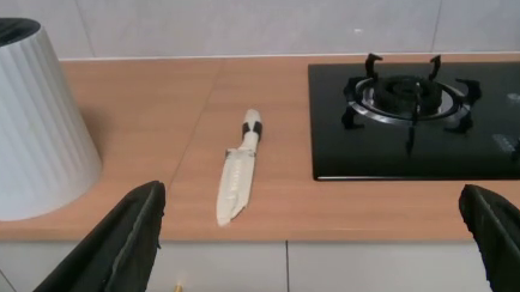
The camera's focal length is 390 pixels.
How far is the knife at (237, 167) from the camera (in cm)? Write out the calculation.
Actual size ≈ 4.3 cm
Opposite edges: (223, 165), (253, 170)
Size in the image = √((253 − 223)² + (170 − 165)²) = 30 px
Depth = focal length × actual size / size in the image = 390 × 4.3 / 30 = 55.9 cm
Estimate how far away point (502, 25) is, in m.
0.862
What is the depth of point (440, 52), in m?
0.900
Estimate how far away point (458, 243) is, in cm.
46.9
